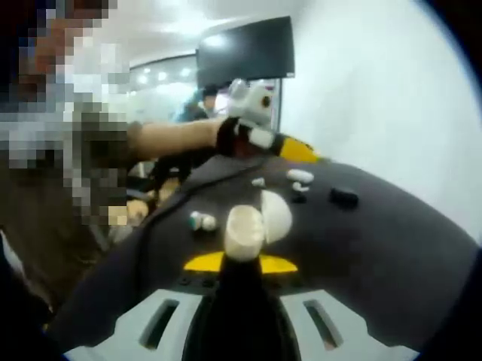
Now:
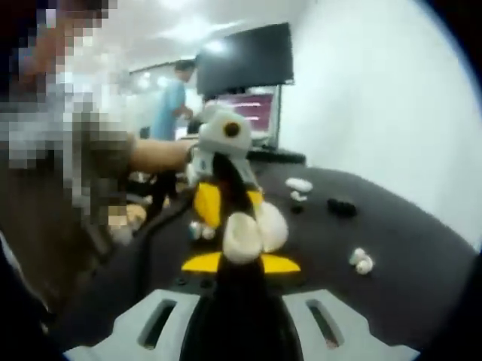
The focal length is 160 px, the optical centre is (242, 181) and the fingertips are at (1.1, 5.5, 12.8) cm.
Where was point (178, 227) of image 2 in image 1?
[178, 218]
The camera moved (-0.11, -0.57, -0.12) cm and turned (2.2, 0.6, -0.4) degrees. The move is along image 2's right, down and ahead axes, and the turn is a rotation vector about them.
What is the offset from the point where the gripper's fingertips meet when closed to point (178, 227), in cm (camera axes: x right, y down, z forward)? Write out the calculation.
Match in image 1: (178, 218)
Lens distortion: small
Without the rotation = (178, 218) rotated by (-2.2, -0.6, 0.4) degrees = (175, 224)
Disparity in x = 175 - 178 = -3 px, too small to triangulate
Estimated depth ~ 17.8 cm
Right of the camera ~ -7.8 cm
Down from the camera ~ 5.6 cm
From the fingertips = (right, down, depth) - fingertips = (-7.8, 5.6, 17.8) - (1.1, 5.5, 12.8) = (-8.9, 0.1, 5.0) cm
Between the fingers? no
